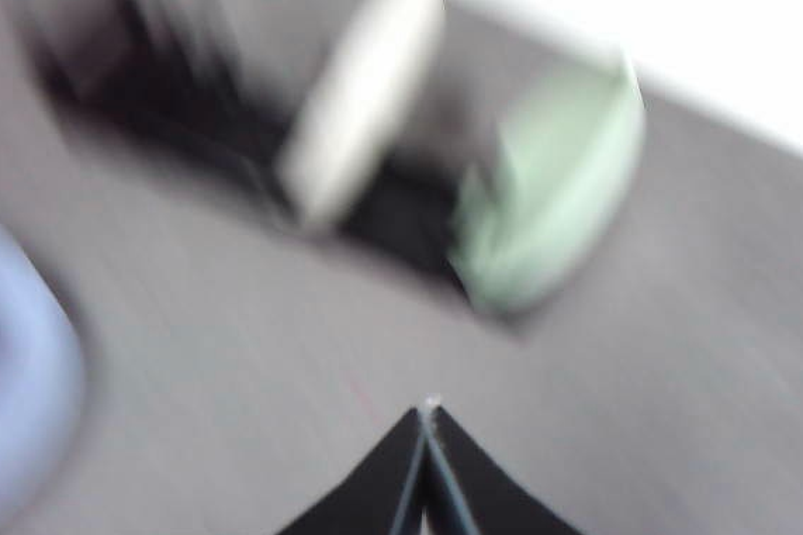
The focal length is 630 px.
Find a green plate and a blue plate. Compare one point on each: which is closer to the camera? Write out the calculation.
Green plate: at (544, 192), depth ≈ 49.2 cm
Blue plate: at (10, 389), depth ≈ 41.2 cm
Depths: 41.2 < 49.2
Answer: blue plate
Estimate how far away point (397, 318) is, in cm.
52.2
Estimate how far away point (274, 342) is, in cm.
48.1
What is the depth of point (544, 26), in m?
0.779
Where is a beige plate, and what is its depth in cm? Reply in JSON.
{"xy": [355, 92], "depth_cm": 38.6}
